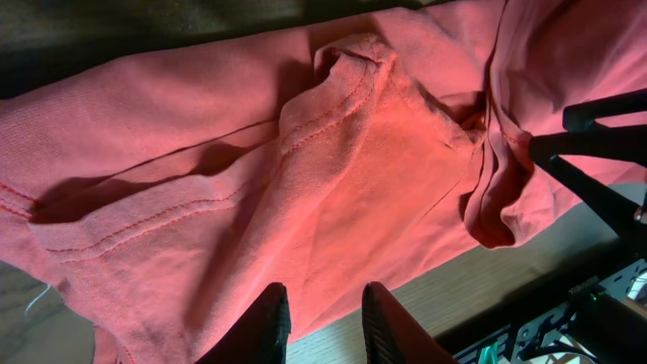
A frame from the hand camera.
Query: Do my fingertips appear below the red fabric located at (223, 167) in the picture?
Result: Yep.
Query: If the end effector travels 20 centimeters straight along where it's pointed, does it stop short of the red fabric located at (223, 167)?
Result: Nope.
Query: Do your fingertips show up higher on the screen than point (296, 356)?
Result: Yep.
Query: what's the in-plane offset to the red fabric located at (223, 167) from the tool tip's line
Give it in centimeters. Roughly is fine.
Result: 5 centimeters left, 1 centimeter up.
